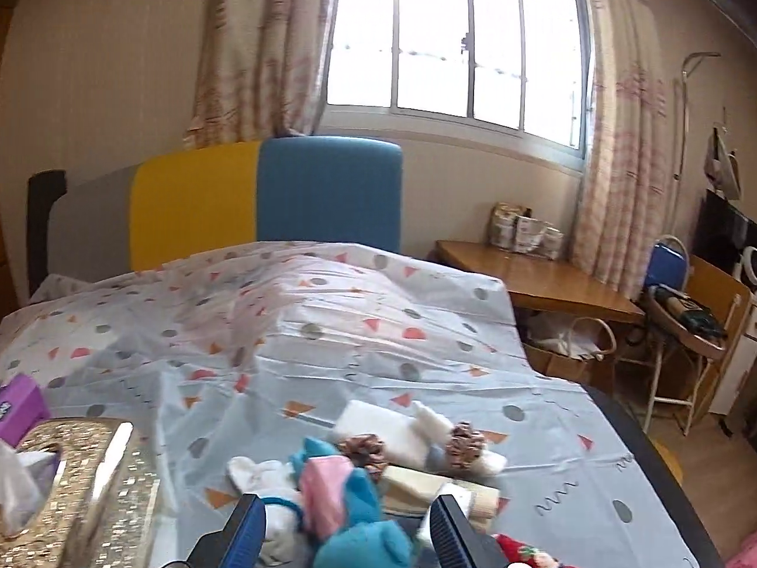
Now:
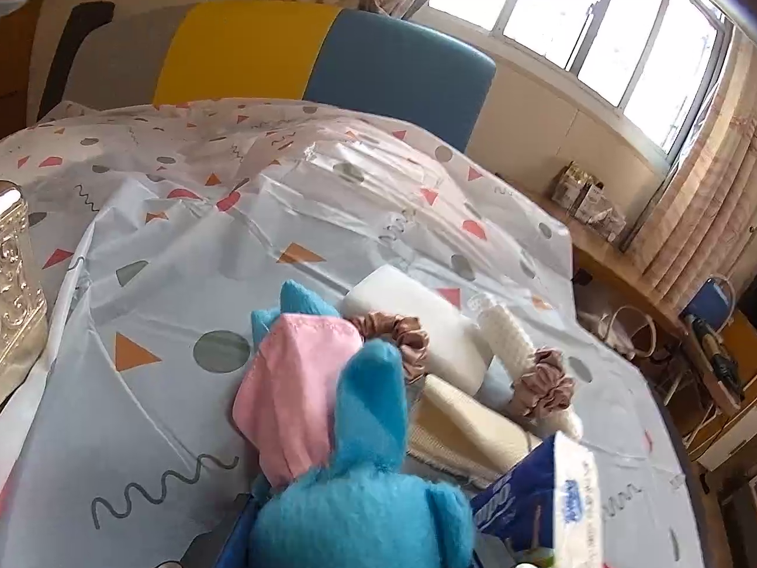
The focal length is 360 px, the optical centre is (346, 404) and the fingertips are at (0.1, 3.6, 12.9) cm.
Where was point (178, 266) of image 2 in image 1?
[227, 439]
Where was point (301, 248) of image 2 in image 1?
[297, 403]
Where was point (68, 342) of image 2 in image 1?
[178, 500]
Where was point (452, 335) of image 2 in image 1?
[402, 434]
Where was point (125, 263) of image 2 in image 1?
[191, 441]
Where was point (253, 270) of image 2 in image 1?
[271, 427]
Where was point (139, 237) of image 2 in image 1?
[189, 418]
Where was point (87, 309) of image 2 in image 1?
[181, 477]
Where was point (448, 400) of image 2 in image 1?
[398, 479]
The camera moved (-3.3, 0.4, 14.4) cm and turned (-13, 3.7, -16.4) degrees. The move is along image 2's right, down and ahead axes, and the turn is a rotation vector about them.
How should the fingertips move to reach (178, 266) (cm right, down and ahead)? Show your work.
In image 1: (227, 439)
Lens distortion: too large to triangulate
Depth by eye: about 19.8 cm
Right of the camera: about -10.7 cm
Down from the camera: about -8.7 cm
Offset = (right, down, depth) - fingertips = (-10.7, -8.7, 19.8) - (0.1, 3.6, 12.9) = (-10.8, -12.3, 6.9) cm
If I closed now, would that point be between the fingertips? no
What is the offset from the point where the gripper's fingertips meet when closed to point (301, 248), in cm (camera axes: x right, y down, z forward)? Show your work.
In image 1: (297, 403)
Lens distortion: too large to triangulate
Depth by eye: about 24.1 cm
Right of the camera: about -3.3 cm
Down from the camera: about -11.2 cm
Offset = (right, down, depth) - fingertips = (-3.3, -11.2, 24.1) - (0.1, 3.6, 12.9) = (-3.4, -14.8, 11.2) cm
If I closed now, would that point be between the fingertips? no
